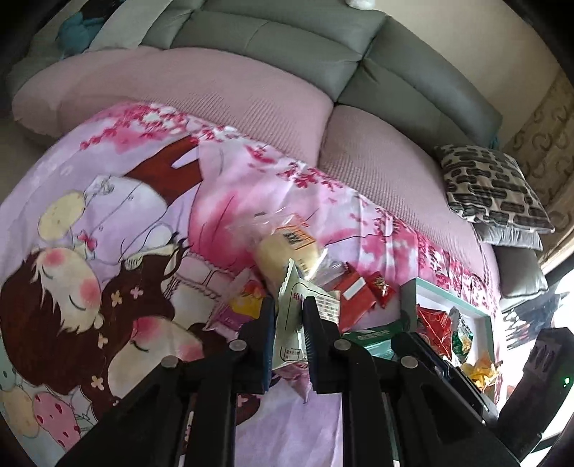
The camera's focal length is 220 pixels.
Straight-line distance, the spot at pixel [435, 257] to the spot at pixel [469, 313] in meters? 0.137 m
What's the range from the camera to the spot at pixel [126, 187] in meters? 0.176 m
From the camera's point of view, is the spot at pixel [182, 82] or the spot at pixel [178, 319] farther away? the spot at pixel [182, 82]
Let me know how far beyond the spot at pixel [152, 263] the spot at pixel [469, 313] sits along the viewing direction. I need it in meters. 0.131 m
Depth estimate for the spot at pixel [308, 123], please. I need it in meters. 0.454 m
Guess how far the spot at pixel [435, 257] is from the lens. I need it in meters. 0.338 m
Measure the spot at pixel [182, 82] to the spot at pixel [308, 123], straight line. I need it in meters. 0.318 m
